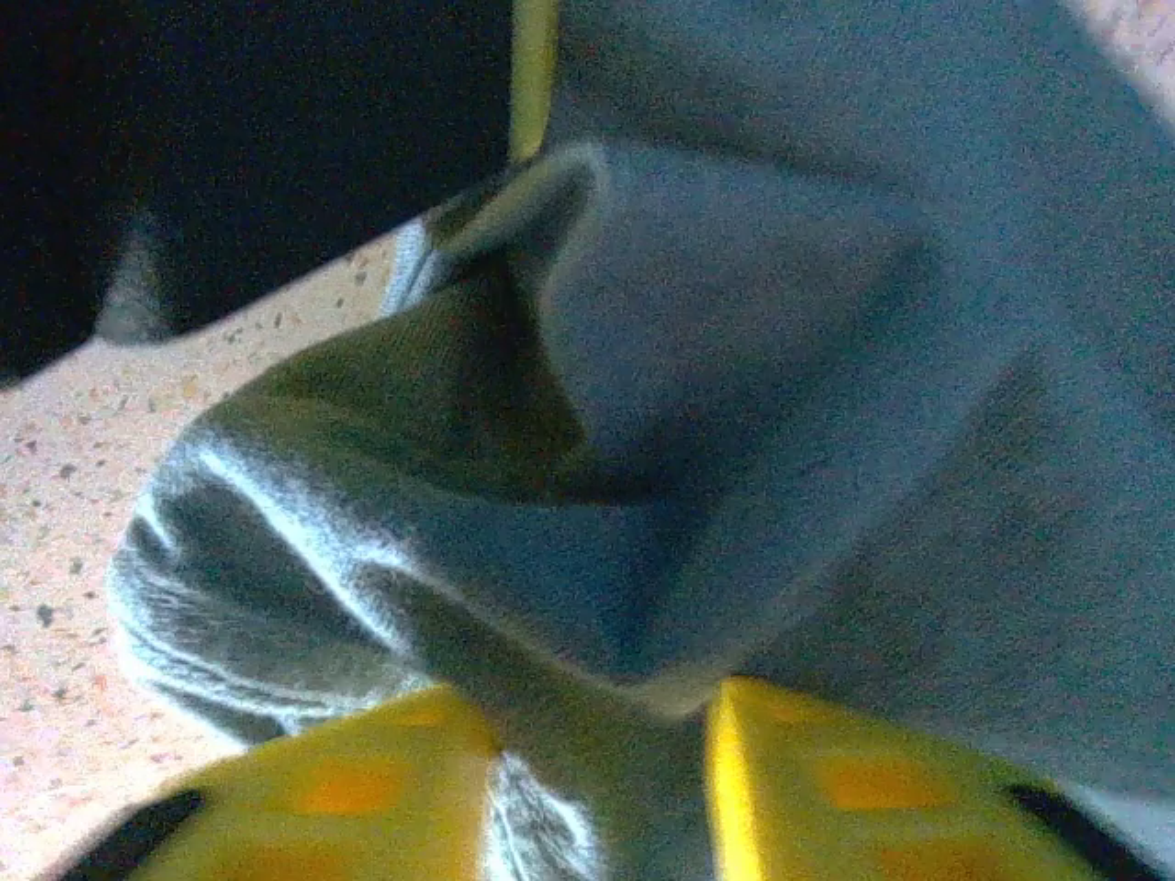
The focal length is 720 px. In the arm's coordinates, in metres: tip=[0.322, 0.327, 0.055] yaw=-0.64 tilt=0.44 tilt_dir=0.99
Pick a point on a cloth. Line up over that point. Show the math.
Cloth: pixel (781, 386)
Spot straight below the gripper: (600, 714)
Offset right in the picture ≈ 0.026 m
Offset up in the picture ≈ 0.043 m
Picture right, in the arm's axes = (cos(yaw), sin(yaw)) = (cos(-0.64), sin(-0.64)) = (0.802, -0.597)
Picture up, in the arm's axes = (-sin(yaw), cos(yaw)) = (0.597, 0.802)
Move = offset right × picture right + offset up × picture up = 0.026 × (0.802, -0.597) + 0.043 × (0.597, 0.802) = (0.047, 0.019) m
New position = tip + move = (0.322, 0.327) + (0.047, 0.019) = (0.369, 0.346) m
Length of the move = √(0.047² + 0.019²) = 0.051 m
Lined up already (within 0.02 m)? 0.051 ≥ 0.02, so no
